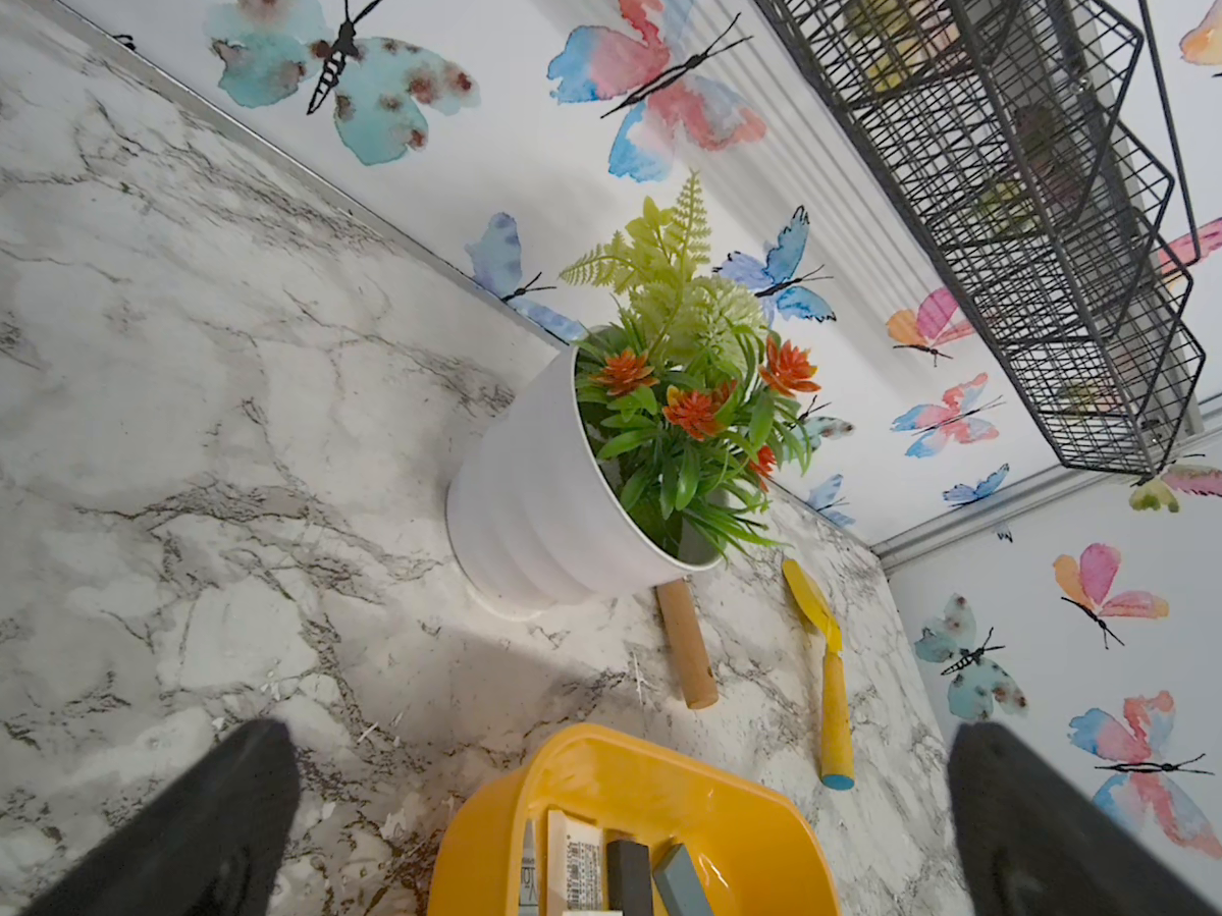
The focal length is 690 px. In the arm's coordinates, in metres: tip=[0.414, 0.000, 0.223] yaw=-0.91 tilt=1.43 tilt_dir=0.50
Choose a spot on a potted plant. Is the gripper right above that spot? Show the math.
Potted plant: at (646, 415)
Spot straight below the gripper: below the picture
Error right in the picture: about 0.104 m
Error up in the picture: about 0.199 m
Picture right, in the arm's axes = (cos(yaw), sin(yaw)) = (cos(-0.91), sin(-0.91)) = (0.614, -0.790)
Picture up, in the arm's axes = (-sin(yaw), cos(yaw)) = (0.790, 0.614)
Move = error right * picture right + error up * picture up = 0.104 * (0.614, -0.790) + 0.199 * (0.790, 0.614) = (0.221, 0.040) m
New position = tip + move = (0.414, 0.000) + (0.221, 0.040) = (0.635, 0.040) m
Length of the move = sqrt(0.221^2 + 0.040^2) = 0.225 m
Lined up (within 0.02 m)? 0.225 >= 0.02, so no
